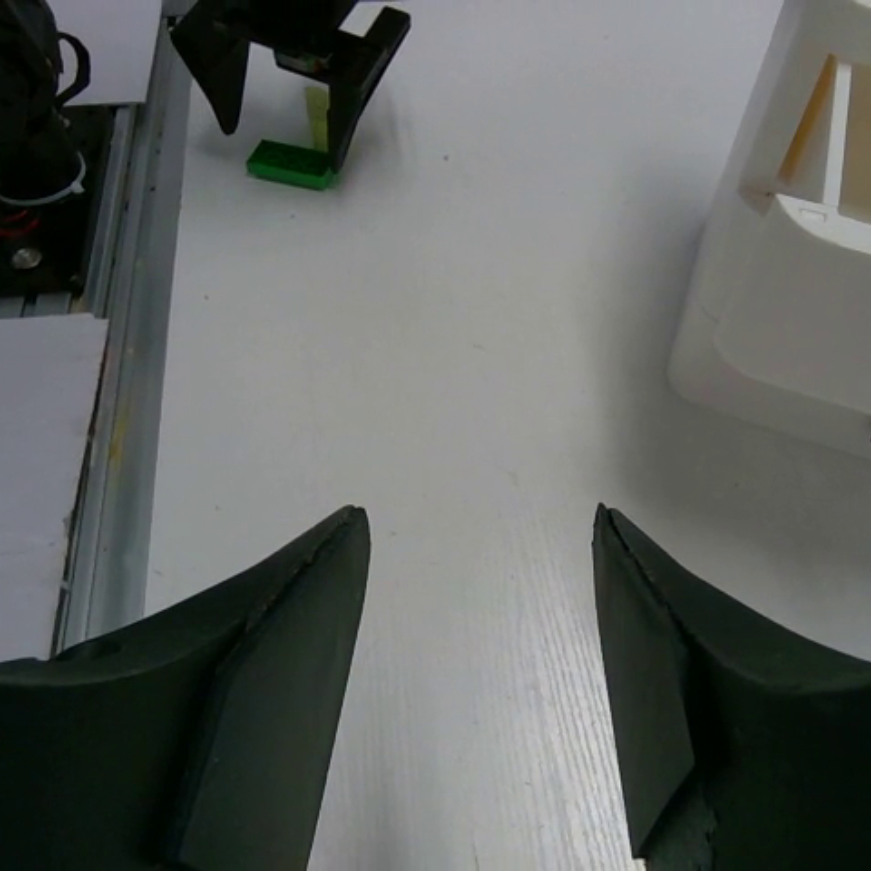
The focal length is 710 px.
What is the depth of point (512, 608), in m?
0.385
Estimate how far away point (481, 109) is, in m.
0.619
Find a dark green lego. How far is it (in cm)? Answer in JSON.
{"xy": [289, 164], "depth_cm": 55.0}
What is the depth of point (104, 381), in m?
0.453
